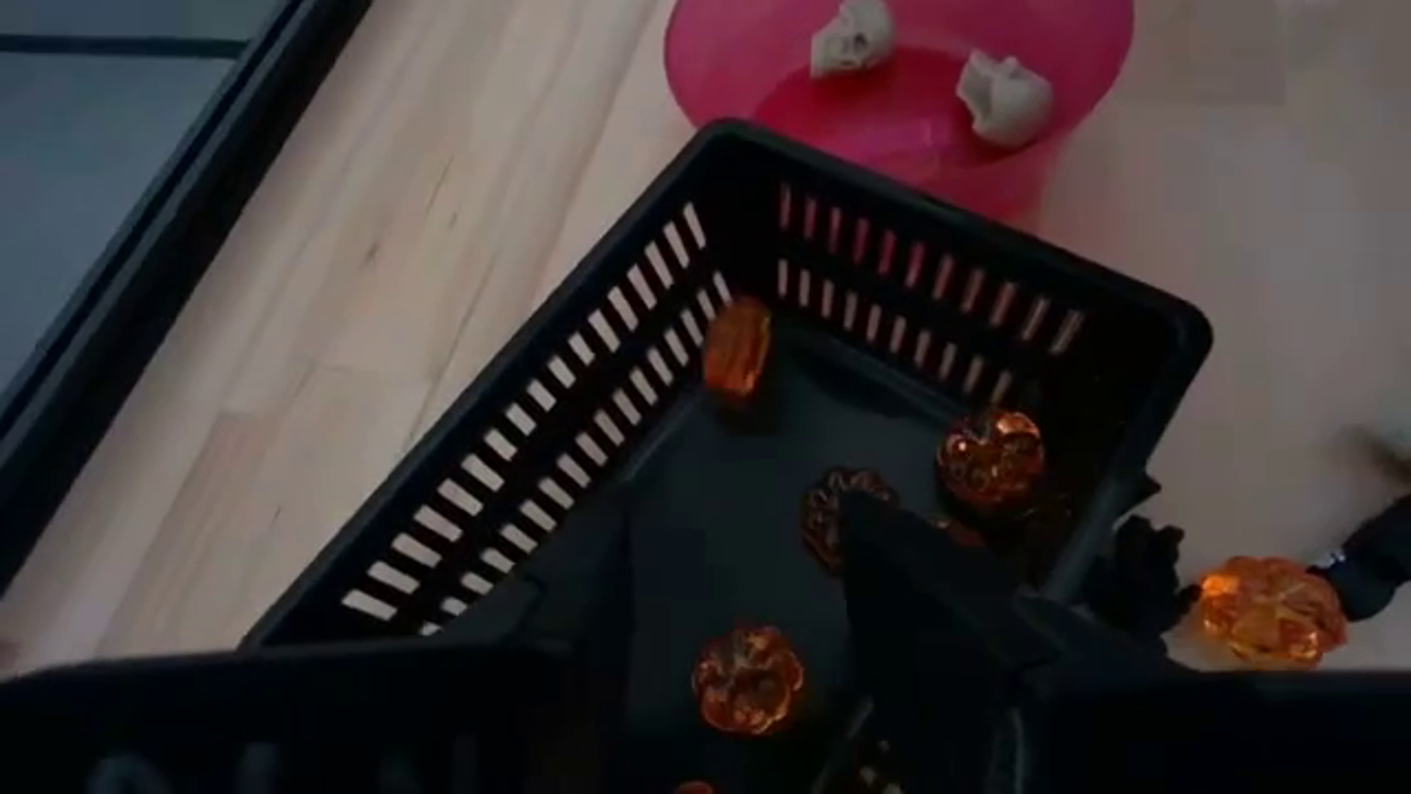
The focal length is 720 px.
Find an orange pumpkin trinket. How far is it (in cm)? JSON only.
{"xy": [746, 680], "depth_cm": 14.4}
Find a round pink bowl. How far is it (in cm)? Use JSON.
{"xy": [885, 117], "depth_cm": 21.6}
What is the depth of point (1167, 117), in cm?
20.5
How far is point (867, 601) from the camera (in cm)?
9.3
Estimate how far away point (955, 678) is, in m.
0.072
